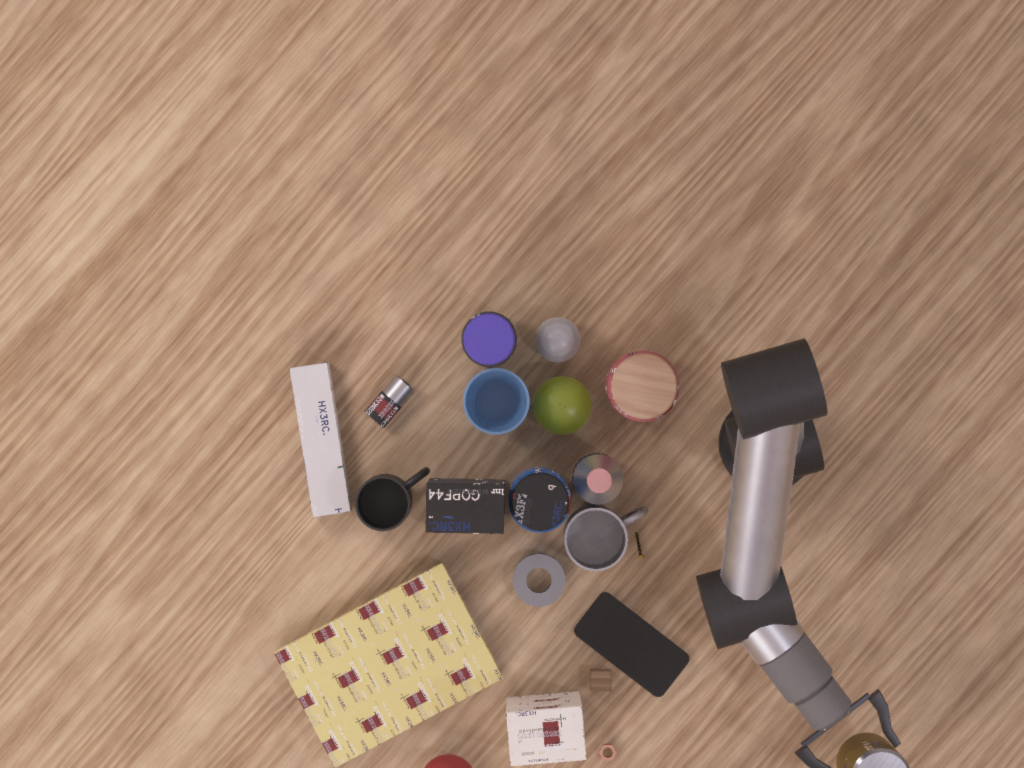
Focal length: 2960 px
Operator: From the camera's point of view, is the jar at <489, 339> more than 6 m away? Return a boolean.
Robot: false
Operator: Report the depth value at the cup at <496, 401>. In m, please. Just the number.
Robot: 3.74
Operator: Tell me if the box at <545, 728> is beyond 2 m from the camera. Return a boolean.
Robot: true
